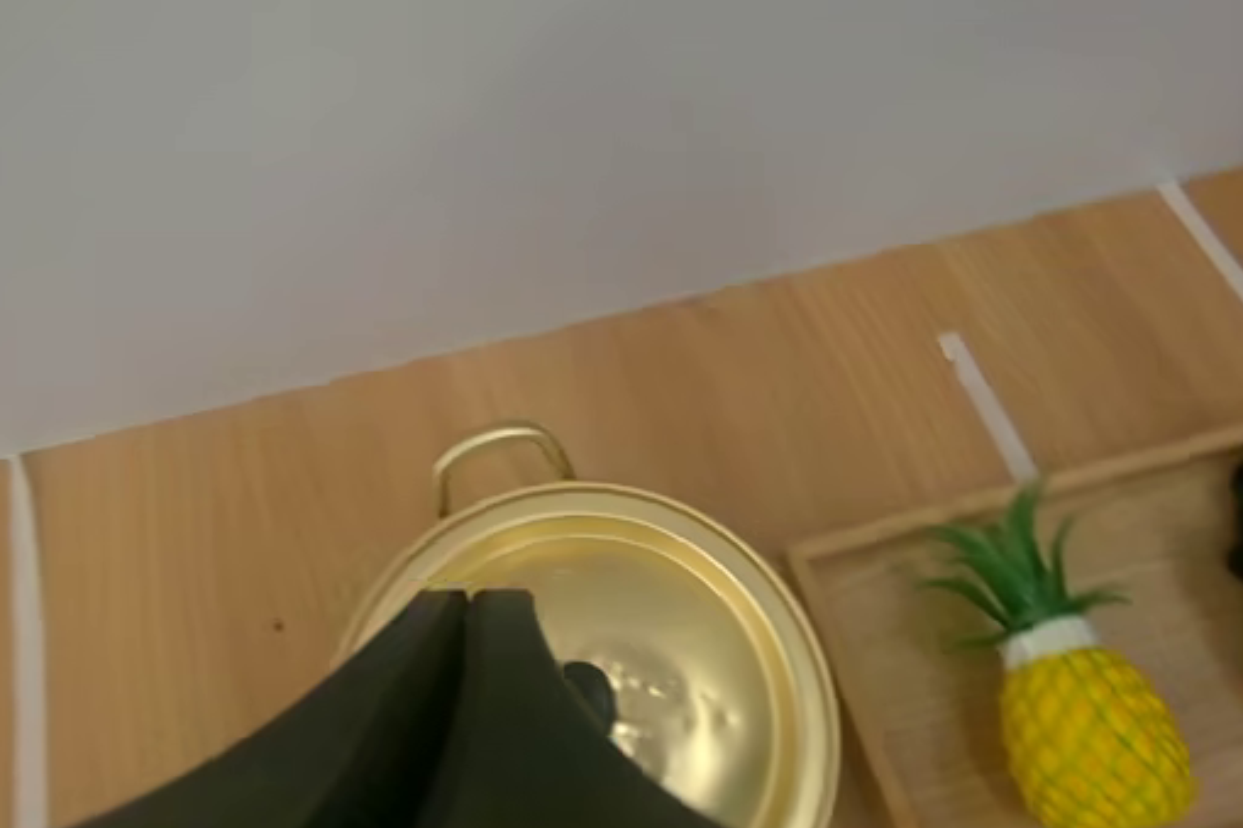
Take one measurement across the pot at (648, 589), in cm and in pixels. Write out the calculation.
Real size ≈ 15.8 cm
Edge pixels: (426, 534), (838, 730)
Apparent size = √((838 - 426)² + (730 - 534)²) = 456 px
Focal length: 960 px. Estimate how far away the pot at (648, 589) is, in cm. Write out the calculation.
Depth = focal length × real size / apparent size = 960 × 15.8 / 456 = 33.3 cm
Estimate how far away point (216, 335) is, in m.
0.41
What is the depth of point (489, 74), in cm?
33.3
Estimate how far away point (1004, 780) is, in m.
0.37
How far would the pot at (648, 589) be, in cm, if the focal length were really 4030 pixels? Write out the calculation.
Depth = focal length × real size / apparent size = 4030 × 15.8 / 456 = 139.6 cm
